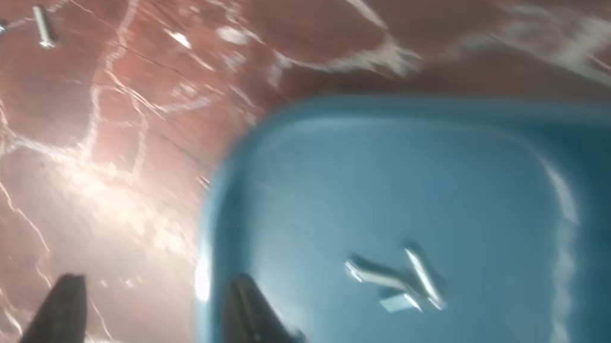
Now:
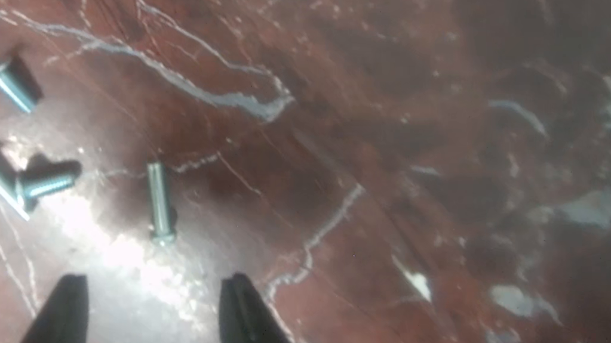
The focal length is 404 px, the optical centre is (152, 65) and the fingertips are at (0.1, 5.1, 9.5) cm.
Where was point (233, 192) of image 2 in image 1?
[78, 14]
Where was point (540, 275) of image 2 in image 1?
[241, 17]
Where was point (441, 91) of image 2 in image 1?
out of view
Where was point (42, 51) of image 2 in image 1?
out of view
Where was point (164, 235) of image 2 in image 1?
[49, 44]
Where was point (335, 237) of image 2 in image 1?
[132, 24]
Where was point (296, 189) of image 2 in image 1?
[107, 4]
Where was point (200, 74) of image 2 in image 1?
out of view
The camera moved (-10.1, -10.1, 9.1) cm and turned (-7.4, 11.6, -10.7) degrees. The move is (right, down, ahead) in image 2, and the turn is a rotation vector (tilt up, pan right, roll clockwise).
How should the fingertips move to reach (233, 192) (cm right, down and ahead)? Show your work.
Same point in image 1: (78, 14)
Lens distortion: small
With the camera's turn undone = (78, 14) rotated by (7.4, -11.6, 10.7) degrees = (3, -67)
Disparity in y = -67 - 192 = -259 px
Pixels from centre = -67 - 65 = -132 px
Depth = (focal length * move down - pixels from centre * move ahead) / disparity = (404 * (-10.1) - (-132) * 9.1) / (-259) = (-4080.4 - (-1201.2)) / (-259) = -2879.2 / (-259) = 11.1 cm
Right of the camera ≈ 2.2 cm
Down from the camera ≈ 3.3 cm
Offset = (right, down, depth) - fingertips = (2.2, 3.3, 11.1) - (0.1, 5.1, 9.5) = (2.1, -1.8, 1.6) cm
Between the fingers? no
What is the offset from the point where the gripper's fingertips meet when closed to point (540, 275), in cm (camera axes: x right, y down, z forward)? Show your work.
Same point in image 1: (241, 17)
Lens distortion: small
With the camera's turn undone = (241, 17) rotated by (7.4, -11.6, 10.7) degrees = (171, -25)
Disparity in x = 171 - 540 = -369 px
Pixels from centre = 171 - 152 = 19 px
Depth = (focal length * move right - pixels from centre * move ahead) / disparity = (404 * (-10.1) - 19 * 9.1) / (-369) = (-4080.4 - 172.9) / (-369) = -4253.3 / (-369) = 11.5 cm
Right of the camera ≈ 11.1 cm
Down from the camera ≈ 5.6 cm
Offset = (right, down, depth) - fingertips = (11.1, 5.6, 11.5) - (0.1, 5.1, 9.5) = (11.0, 0.5, 2.0) cm
Between the fingers? no
